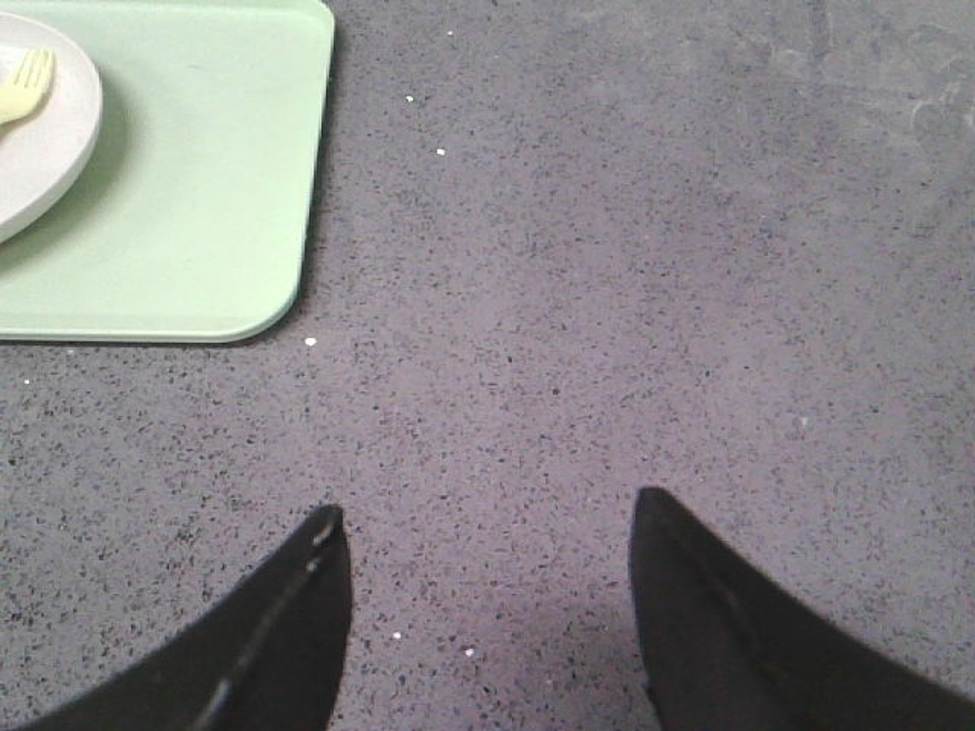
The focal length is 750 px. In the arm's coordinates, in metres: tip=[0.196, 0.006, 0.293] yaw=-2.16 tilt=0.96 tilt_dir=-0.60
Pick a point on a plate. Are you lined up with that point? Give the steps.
Plate: pixel (46, 148)
Spot straight below the gripper: (496, 730)
Offset right in the picture ≈ -0.237 m
Offset up in the picture ≈ 0.283 m
Picture right, in the arm's axes = (cos(yaw), sin(yaw)) = (cos(-2.16), sin(-2.16)) = (-0.556, -0.831)
Picture up, in the arm's axes = (-sin(yaw), cos(yaw)) = (0.831, -0.556)
Move = offset right * picture right + offset up * picture up = -0.237 * (-0.556, -0.831) + 0.283 * (0.831, -0.556) = (0.367, 0.040) m
New position = tip + move = (0.196, 0.006) + (0.367, 0.040) = (0.563, 0.046) m
Length of the move = sqrt(0.367^2 + 0.040^2) = 0.369 m
Lined up (within 0.02 m)? 0.369 >= 0.02, so no
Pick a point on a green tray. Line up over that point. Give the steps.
Green tray: pixel (174, 242)
Spot straight below the gripper: (496, 730)
Offset right in the picture ≈ -0.158 m
Offset up in the picture ≈ 0.219 m
Picture right, in the arm's axes = (cos(yaw), sin(yaw)) = (cos(-2.16), sin(-2.16)) = (-0.556, -0.831)
Picture up, in the arm's axes = (-sin(yaw), cos(yaw)) = (0.831, -0.556)
Move = offset right * picture right + offset up * picture up = -0.158 * (-0.556, -0.831) + 0.219 * (0.831, -0.556) = (0.270, 0.010) m
New position = tip + move = (0.196, 0.006) + (0.270, 0.010) = (0.466, 0.016) m
Length of the move = sqrt(0.270^2 + 0.010^2) = 0.270 m
Lined up before the move (within 0.02 m)? 0.270 >= 0.02, so no
